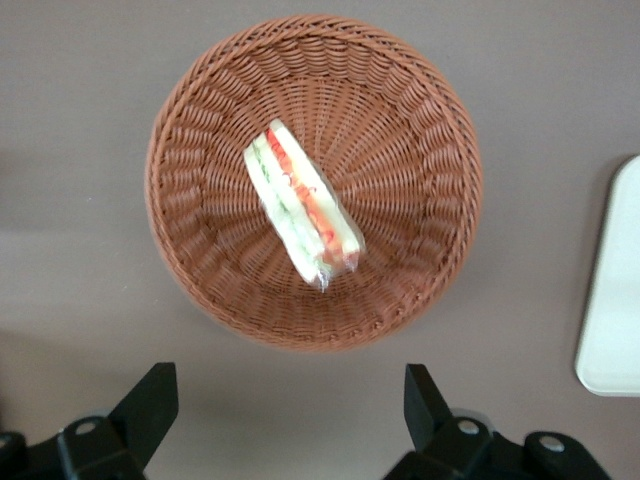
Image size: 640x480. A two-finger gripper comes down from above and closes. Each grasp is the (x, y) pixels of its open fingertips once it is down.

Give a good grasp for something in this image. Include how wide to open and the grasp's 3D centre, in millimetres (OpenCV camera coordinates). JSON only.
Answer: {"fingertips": [[280, 255], [351, 201]], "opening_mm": 69, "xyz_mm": [-6, -13, 299]}

